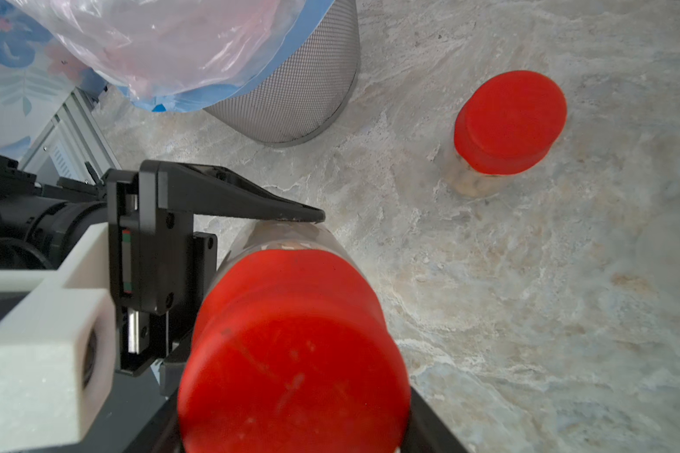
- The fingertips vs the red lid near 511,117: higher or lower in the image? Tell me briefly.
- The fingertips are lower in the image.
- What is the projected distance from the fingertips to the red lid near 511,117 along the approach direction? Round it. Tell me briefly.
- That'd be 7 in.
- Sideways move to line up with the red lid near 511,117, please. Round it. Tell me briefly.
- 6 in right, roughly.
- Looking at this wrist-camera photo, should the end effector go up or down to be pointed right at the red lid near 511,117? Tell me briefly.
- Looks like up.
